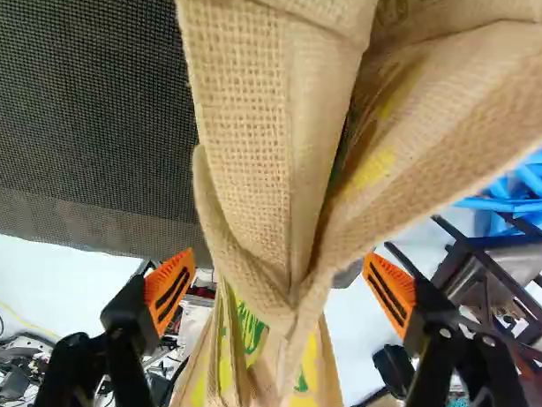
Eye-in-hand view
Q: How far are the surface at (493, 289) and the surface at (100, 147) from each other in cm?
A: 145 cm
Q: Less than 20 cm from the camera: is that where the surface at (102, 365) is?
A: yes
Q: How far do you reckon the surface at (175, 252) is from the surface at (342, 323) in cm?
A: 181 cm
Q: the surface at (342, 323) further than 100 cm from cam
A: yes
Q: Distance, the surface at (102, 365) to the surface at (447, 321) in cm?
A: 18 cm
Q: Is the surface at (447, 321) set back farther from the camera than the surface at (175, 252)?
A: no
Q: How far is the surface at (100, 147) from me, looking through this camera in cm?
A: 33 cm
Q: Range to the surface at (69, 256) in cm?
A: 130 cm
